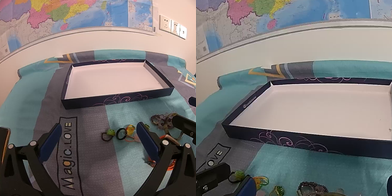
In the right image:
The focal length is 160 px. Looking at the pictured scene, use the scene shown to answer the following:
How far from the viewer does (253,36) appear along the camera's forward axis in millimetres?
502

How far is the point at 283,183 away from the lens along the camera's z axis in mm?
174

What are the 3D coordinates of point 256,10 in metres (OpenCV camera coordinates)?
(-0.127, -0.283, 0.449)

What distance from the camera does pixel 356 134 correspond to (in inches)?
8.44

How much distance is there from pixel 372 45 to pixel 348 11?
0.105 metres

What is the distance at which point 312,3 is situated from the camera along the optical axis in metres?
0.373

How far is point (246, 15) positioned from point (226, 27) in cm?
11.2

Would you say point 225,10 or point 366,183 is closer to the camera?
point 366,183

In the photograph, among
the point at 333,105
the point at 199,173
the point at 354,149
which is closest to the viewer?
the point at 199,173

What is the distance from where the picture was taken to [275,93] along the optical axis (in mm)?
410

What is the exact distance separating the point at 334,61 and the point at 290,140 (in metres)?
0.278

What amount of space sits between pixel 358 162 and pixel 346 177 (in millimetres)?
26

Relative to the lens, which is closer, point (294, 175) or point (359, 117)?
point (294, 175)

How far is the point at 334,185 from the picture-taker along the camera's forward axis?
0.153 m

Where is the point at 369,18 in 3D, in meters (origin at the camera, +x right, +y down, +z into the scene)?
(0.170, -0.205, 0.329)

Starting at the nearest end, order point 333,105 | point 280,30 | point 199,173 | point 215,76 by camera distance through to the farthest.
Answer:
point 199,173
point 333,105
point 280,30
point 215,76

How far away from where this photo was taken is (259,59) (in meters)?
0.534

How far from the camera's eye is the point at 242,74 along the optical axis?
22.49 inches

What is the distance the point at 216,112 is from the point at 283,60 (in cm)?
25.2

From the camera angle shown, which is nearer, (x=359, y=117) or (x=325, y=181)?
(x=325, y=181)

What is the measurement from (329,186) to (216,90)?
736mm

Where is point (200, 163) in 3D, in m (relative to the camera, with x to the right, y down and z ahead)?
(-0.178, 0.107, 0.242)

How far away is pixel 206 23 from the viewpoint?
1.846ft
